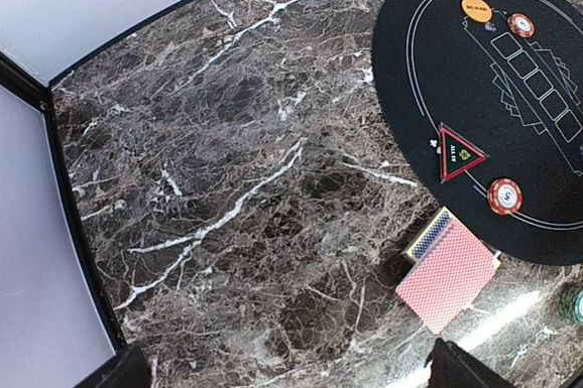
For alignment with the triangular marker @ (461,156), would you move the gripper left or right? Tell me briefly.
My answer: right.

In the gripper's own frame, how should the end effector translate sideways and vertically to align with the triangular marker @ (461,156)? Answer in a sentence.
Go 7.9 inches right and 1.1 inches down.

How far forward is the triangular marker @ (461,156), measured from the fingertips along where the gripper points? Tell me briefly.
Roughly 10.9 inches.

